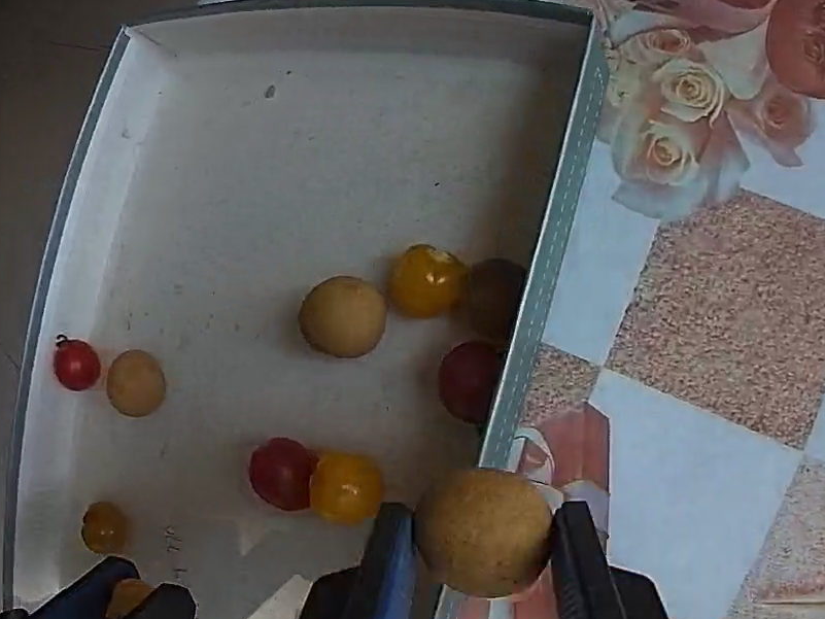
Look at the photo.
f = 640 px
What gripper opening do I need for the brown fruit at (x=481, y=523)?

0.025 metres

The yellow tomato at (x=430, y=277) — depth?

0.181 metres

Ignore everything else; how wide is the yellow tomato at (x=430, y=277)?

0.022 metres

Find the distance between the brown fruit at (x=481, y=523) and the yellow tomato at (x=430, y=277).

0.090 metres

How far does the camera sit from the brown fruit at (x=481, y=523)?

0.111 metres

